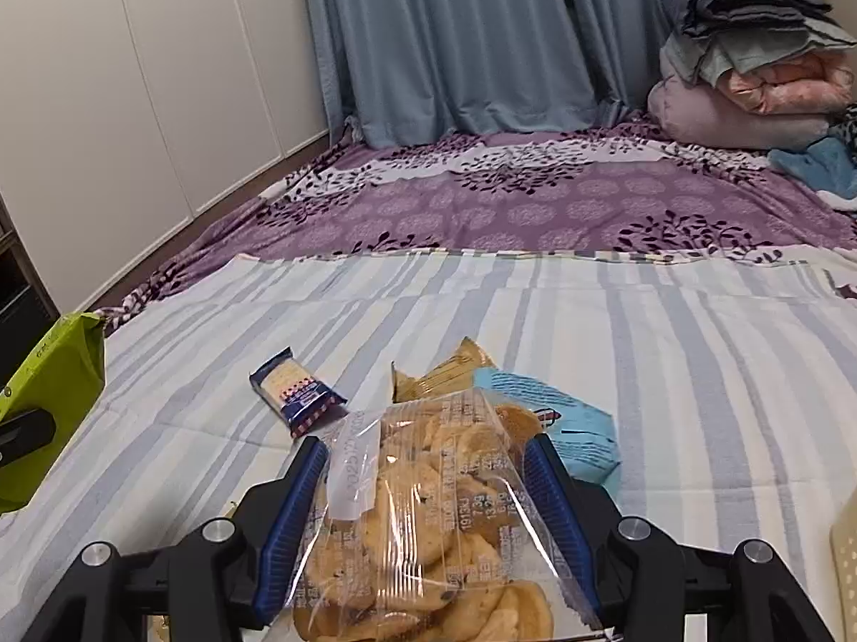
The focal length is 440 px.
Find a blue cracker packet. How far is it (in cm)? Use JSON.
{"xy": [296, 393], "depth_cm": 36.7}
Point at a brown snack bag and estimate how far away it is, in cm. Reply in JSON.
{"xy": [436, 375], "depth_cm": 31.7}
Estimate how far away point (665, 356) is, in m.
0.35
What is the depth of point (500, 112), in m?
1.36
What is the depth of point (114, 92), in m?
0.69
